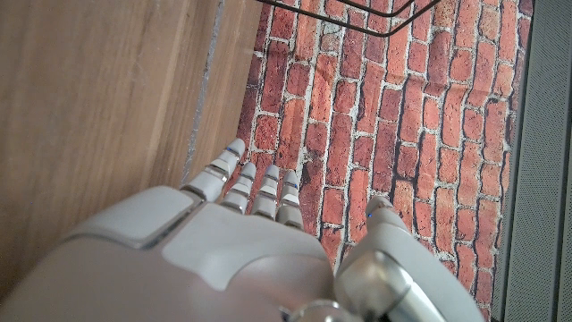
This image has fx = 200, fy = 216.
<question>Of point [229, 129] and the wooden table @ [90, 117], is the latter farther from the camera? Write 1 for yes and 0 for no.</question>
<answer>0</answer>
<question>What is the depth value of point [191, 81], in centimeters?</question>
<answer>22.4 centimeters</answer>
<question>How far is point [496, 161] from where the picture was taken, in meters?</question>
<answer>0.598 meters</answer>
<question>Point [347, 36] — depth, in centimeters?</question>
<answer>56.2 centimeters</answer>
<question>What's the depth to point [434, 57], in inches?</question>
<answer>23.4 inches</answer>
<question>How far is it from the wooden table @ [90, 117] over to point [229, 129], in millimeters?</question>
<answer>320 millimeters</answer>
